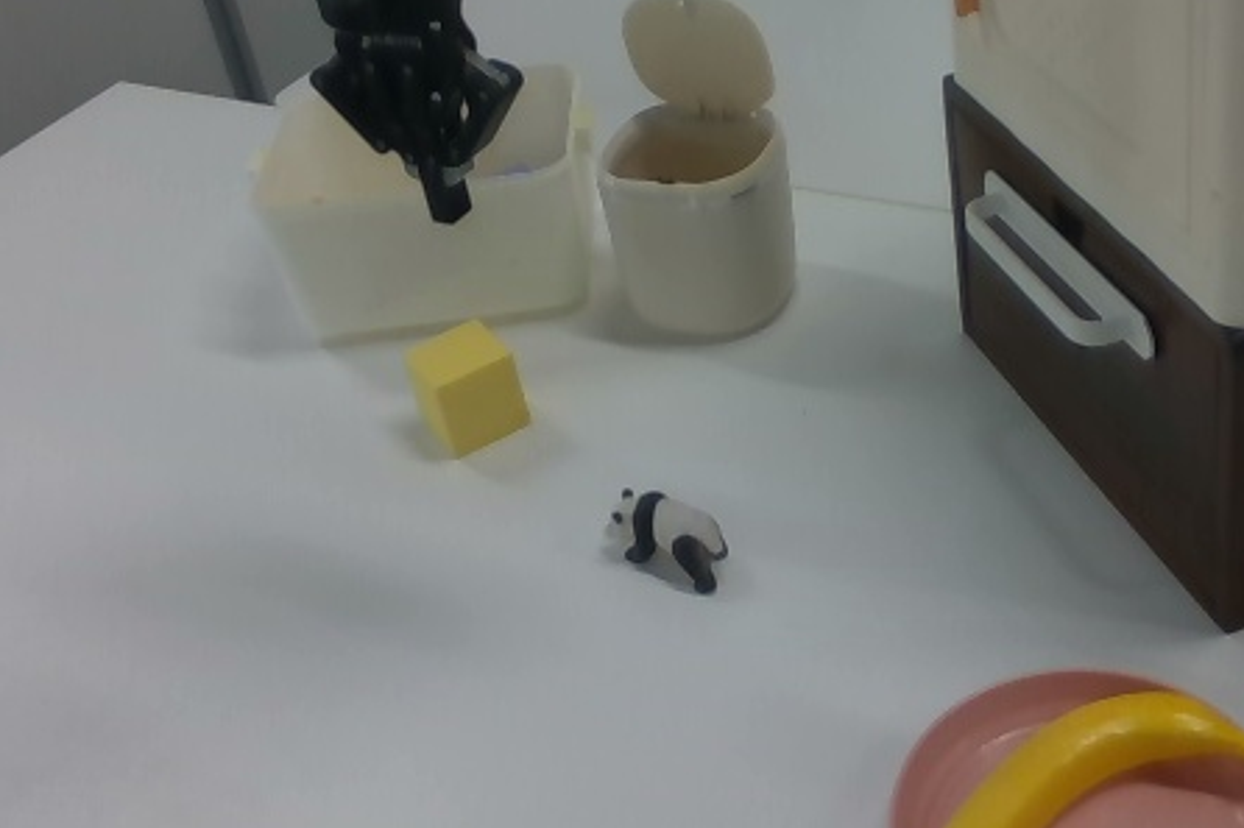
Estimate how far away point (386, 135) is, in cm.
93.4
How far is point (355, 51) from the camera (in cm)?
90.8
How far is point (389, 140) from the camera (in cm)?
93.4
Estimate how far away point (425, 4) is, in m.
0.863
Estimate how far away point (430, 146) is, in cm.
92.0
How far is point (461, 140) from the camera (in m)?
0.907
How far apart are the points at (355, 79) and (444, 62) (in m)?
0.074
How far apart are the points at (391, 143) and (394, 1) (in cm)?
10.6
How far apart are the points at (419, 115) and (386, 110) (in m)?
0.022
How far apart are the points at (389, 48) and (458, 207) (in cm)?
9.9
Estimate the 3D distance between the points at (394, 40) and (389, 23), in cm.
3.3
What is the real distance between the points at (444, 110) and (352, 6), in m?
0.085
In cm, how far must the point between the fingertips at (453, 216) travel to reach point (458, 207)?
1.7
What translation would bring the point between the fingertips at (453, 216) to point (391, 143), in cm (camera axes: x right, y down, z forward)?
-2.9, -3.9, -2.5
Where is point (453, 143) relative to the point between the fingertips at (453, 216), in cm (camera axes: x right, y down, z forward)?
0.9, -3.7, -4.8
